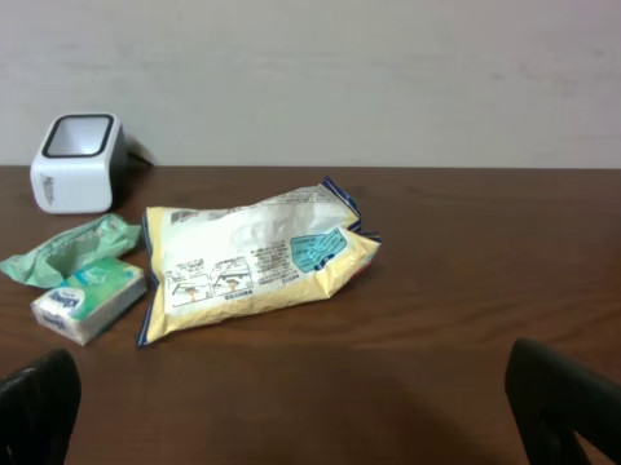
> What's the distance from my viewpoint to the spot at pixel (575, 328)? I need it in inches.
13.4
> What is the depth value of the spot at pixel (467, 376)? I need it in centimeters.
29.7
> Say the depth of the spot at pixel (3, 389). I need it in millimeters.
71
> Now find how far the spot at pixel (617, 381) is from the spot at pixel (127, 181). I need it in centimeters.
54.7
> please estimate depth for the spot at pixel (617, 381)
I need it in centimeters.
29.8
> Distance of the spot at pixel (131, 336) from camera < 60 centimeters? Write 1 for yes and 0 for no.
1
